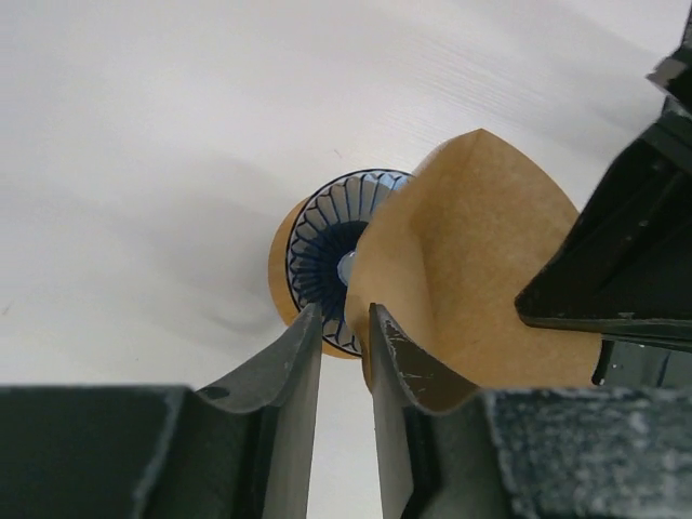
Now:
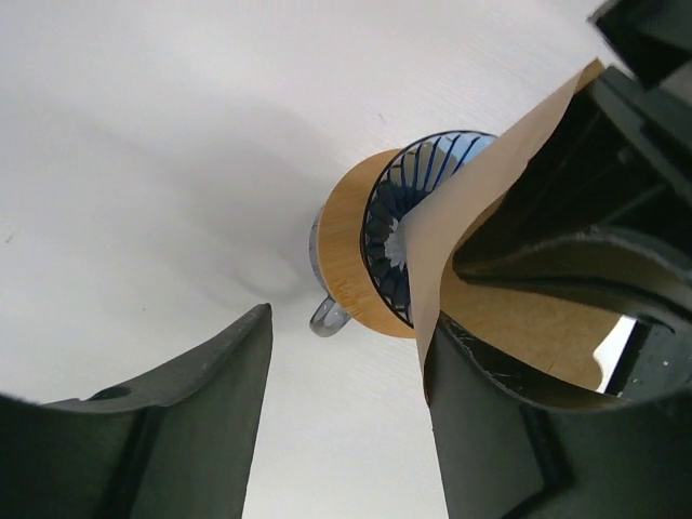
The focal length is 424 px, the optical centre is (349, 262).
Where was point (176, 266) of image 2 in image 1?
[156, 314]
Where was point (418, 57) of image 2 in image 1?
[363, 92]
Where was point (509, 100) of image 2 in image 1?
[455, 119]
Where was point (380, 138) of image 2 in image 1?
[335, 172]
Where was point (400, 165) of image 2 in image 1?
[316, 207]
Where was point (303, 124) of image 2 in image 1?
[261, 168]
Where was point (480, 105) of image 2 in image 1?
[428, 128]
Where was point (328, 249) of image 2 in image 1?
[280, 285]
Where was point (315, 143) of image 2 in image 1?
[274, 184]
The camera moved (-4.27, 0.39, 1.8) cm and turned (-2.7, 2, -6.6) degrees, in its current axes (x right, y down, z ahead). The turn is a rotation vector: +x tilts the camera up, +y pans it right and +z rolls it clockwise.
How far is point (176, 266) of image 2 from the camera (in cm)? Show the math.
In image 1: (156, 314)
Lens distortion: small
Without the rotation = (156, 314) rotated by (2.7, -2, 6.6) degrees = (135, 271)
Disparity in x = 135 - 176 = -41 px
Pixels from centre = 135 - 349 = -214 px
Depth = (focal length * move right - pixels from centre * move ahead) / disparity = (424 * (-4.27) - (-214) * 1.8) / (-41) = (-1810.48 - (-385.2)) / (-41) = -1425.28 / (-41) = 34.8 cm
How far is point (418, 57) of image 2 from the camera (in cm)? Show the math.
In image 1: (363, 92)
Lens distortion: small
Without the rotation = (363, 92) rotated by (2.7, -2, 6.6) degrees = (369, 71)
Disparity in x = 369 - 418 = -49 px
Pixels from centre = 369 - 349 = 20 px
Depth = (focal length * move right - pixels from centre * move ahead) / disparity = (424 * (-4.27) - 20 * 1.8) / (-49) = (-1810.48 - 36) / (-49) = -1846.48 / (-49) = 37.7 cm
